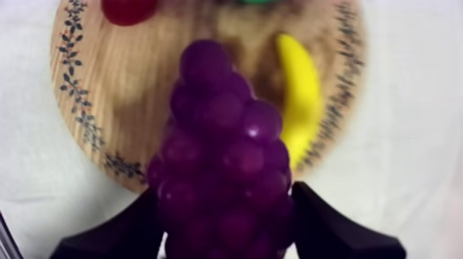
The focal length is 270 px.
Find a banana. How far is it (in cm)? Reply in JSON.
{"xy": [302, 111], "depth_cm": 22.1}
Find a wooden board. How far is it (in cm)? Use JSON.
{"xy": [114, 62], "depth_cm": 21.1}
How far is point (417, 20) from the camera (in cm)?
25.6
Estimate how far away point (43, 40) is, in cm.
19.3
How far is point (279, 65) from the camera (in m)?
0.240
